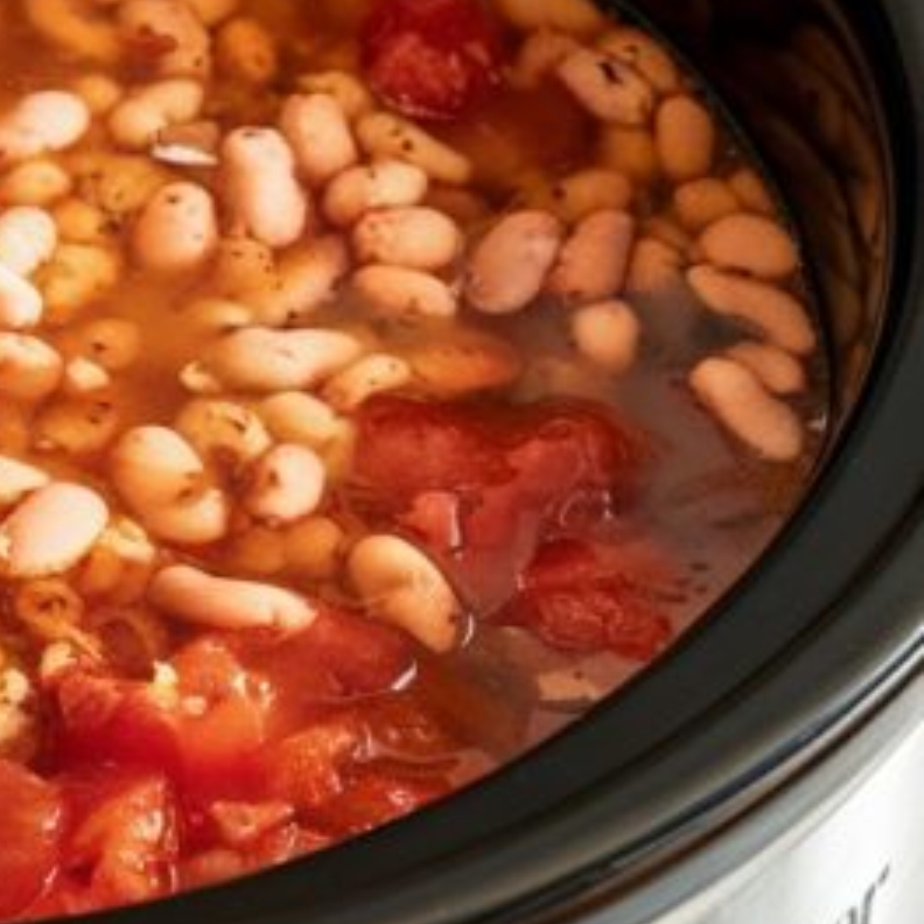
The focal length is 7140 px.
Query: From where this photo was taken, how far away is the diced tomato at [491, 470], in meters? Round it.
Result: 0.90 m
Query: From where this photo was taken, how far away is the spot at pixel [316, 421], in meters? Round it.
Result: 0.91 m
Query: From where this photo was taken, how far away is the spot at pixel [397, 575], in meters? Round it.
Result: 0.88 m
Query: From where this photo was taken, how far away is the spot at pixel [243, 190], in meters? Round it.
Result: 0.95 m
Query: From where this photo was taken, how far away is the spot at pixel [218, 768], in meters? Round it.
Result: 0.86 m
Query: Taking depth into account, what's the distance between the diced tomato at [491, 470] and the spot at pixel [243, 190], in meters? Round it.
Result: 0.07 m
